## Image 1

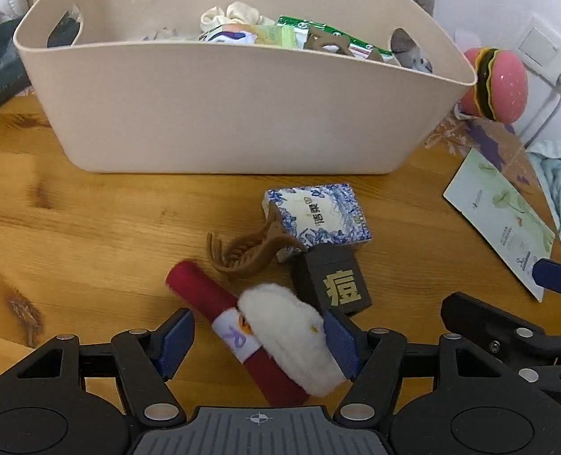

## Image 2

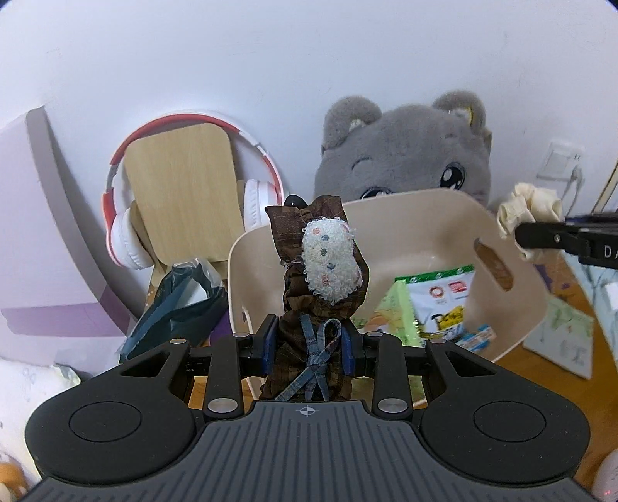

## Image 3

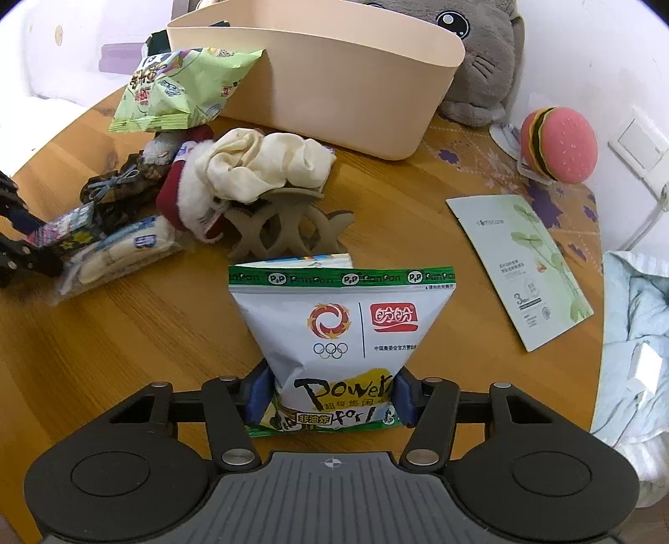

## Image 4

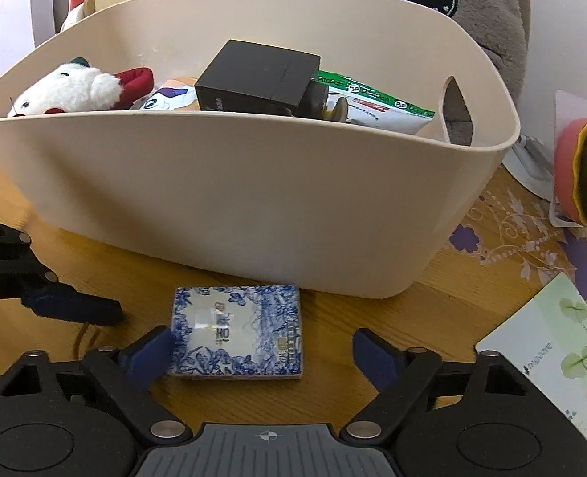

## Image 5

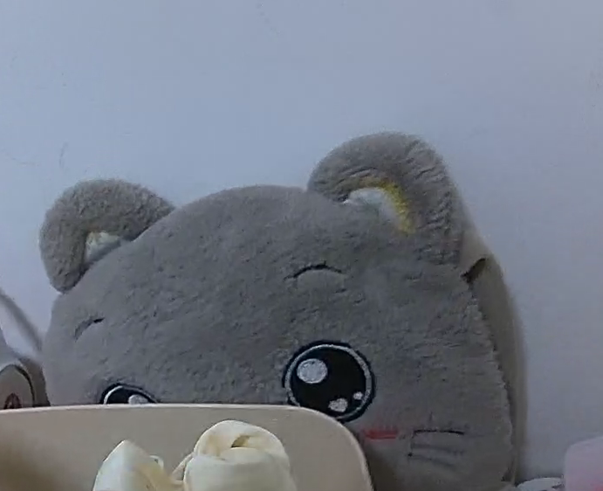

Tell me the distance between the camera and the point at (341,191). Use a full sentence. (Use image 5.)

The estimated depth of the point at (341,191) from the camera is 305 mm.

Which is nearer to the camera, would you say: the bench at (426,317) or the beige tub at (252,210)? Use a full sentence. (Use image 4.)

From the camera's viewpoint, the closer of the bench at (426,317) and the beige tub at (252,210) is the beige tub.

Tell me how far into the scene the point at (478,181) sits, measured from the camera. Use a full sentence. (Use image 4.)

In camera coordinates, the point at (478,181) has a depth of 95 mm.

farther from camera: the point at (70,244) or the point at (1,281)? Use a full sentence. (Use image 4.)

Of the point at (70,244) and the point at (1,281), the more distant from the viewpoint is the point at (70,244).

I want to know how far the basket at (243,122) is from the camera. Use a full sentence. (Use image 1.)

The distance from the camera to the basket at (243,122) is 189 mm.

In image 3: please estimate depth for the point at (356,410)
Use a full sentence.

The point at (356,410) appears at a camera distance of 122 mm.

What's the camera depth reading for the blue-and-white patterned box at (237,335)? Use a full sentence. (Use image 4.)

The blue-and-white patterned box at (237,335) appears at a camera distance of 146 mm.

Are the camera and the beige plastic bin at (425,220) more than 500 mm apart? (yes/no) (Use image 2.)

No

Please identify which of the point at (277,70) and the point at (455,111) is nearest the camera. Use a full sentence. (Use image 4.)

Comparing the point at (277,70) with the point at (455,111), the nearer to the camera is the point at (277,70).

